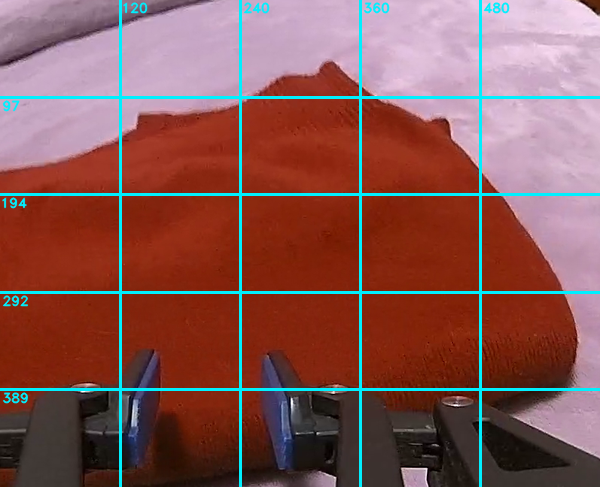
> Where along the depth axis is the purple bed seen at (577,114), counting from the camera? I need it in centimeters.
32.2 centimeters
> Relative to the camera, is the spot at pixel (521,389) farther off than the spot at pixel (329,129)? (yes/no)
no
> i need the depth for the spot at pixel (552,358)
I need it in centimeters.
16.9 centimeters
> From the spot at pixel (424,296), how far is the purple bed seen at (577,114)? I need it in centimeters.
21.0 centimeters
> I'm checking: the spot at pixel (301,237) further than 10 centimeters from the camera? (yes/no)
yes
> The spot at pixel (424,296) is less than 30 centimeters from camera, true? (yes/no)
yes
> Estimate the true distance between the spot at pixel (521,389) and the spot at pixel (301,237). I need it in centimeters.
10.4 centimeters
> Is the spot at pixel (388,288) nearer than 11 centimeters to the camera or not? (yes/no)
no
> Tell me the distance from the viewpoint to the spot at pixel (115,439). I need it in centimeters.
8.7 centimeters
